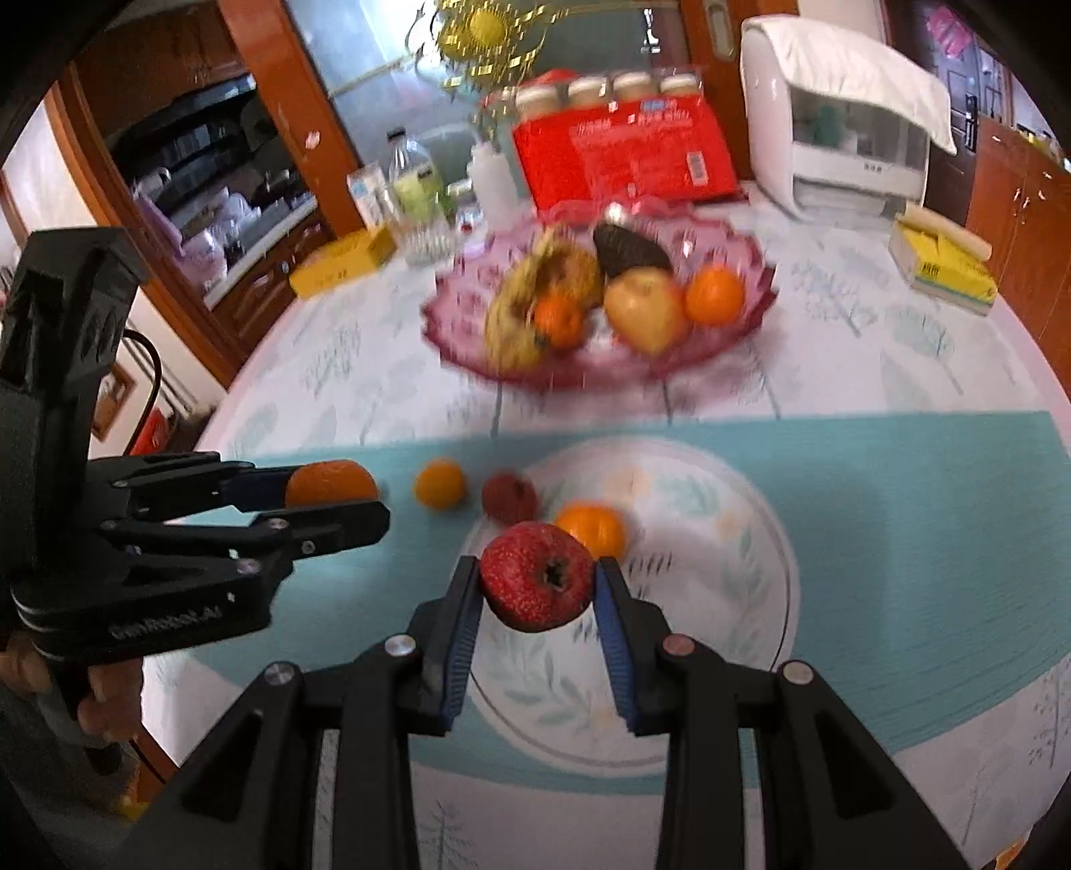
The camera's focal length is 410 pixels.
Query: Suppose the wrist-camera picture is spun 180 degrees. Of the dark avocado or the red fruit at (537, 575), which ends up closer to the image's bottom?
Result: the dark avocado
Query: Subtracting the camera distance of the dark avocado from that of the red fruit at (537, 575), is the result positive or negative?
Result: negative
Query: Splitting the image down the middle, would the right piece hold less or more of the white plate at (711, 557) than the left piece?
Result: more
